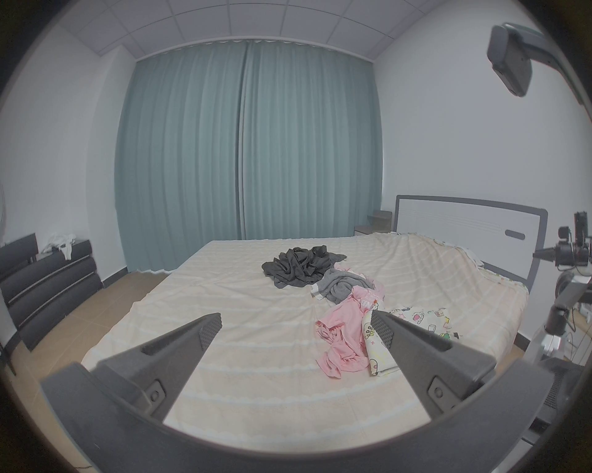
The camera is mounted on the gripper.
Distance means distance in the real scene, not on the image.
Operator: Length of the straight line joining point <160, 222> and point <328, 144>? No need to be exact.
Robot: About 7 feet
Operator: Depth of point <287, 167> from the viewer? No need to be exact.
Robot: About 5 feet
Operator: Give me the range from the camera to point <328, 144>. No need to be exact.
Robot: About 5 feet
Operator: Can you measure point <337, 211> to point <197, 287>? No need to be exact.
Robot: About 5 feet
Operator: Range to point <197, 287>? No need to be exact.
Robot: About 2 feet
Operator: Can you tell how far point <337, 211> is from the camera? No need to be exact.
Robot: About 6 feet
